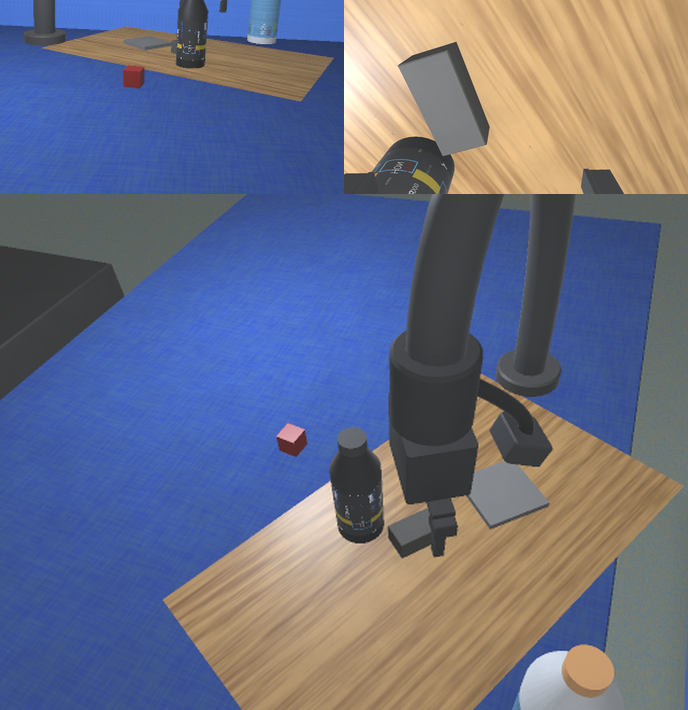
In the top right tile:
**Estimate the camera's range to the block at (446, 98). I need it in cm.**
~15.9 cm

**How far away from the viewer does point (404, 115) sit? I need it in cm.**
~19.3 cm

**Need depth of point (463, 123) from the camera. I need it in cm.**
~16.6 cm

